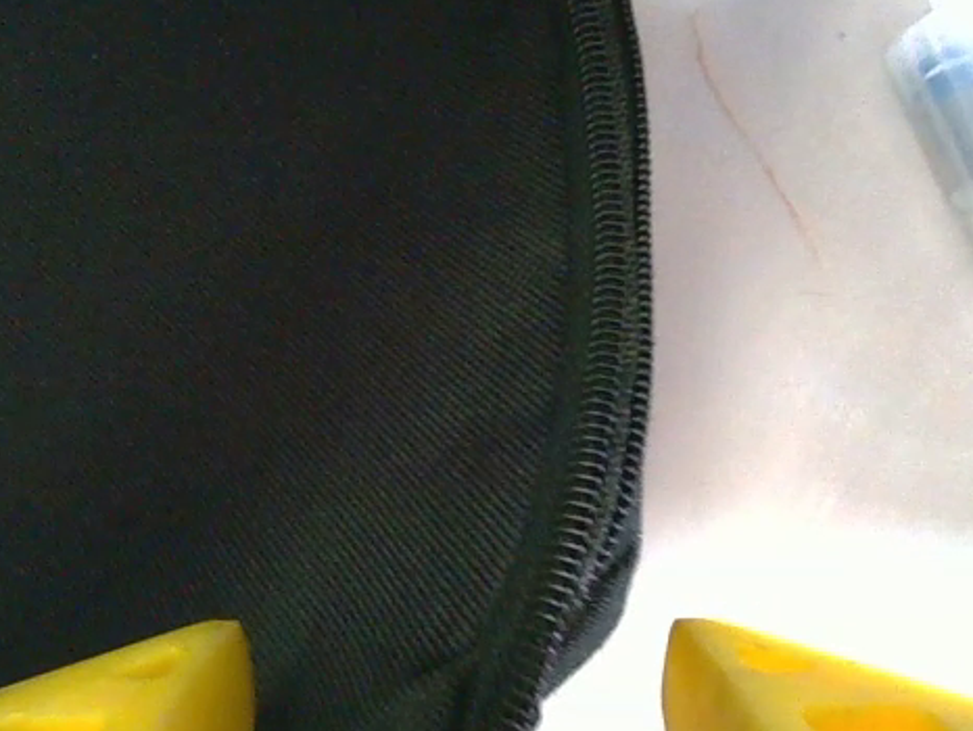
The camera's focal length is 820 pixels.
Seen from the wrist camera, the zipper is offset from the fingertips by 1.6 centimetres to the right.
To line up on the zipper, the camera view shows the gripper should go up.
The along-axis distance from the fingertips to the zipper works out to 0.8 centimetres.
